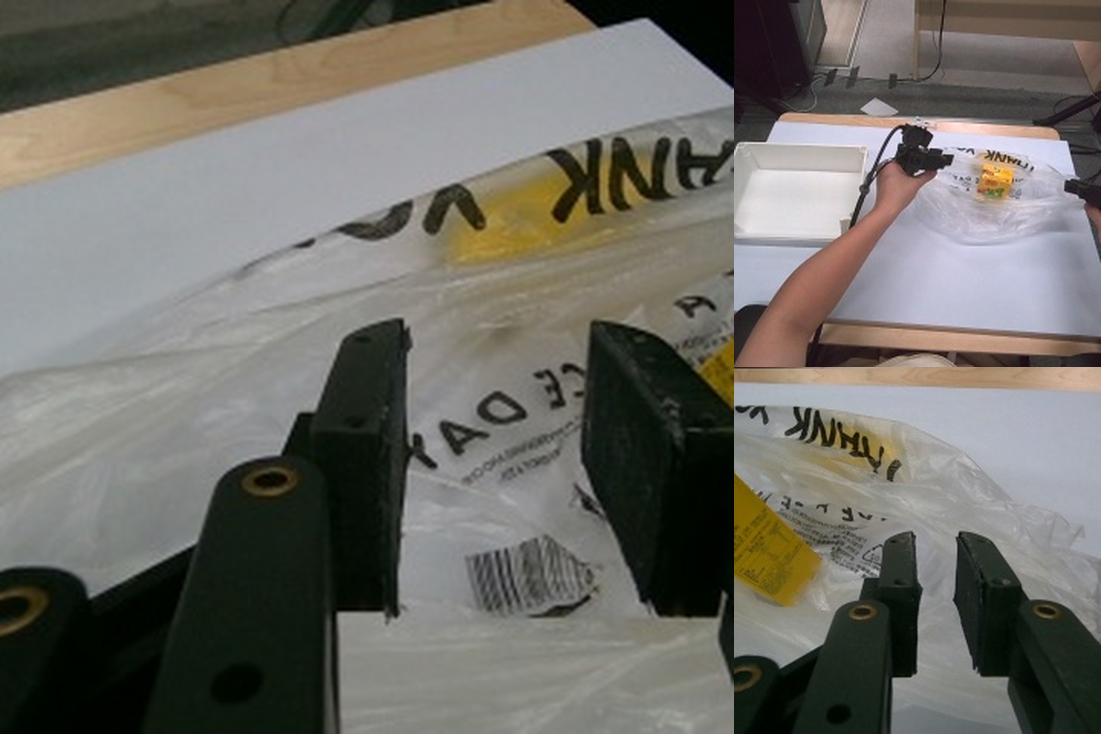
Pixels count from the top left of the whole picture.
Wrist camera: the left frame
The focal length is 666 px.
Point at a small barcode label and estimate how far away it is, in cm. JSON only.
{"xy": [527, 579], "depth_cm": 18.7}
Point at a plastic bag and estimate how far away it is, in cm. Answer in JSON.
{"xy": [166, 414], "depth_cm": 19.0}
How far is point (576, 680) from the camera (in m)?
0.18
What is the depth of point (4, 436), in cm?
18.0
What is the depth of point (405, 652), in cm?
17.4
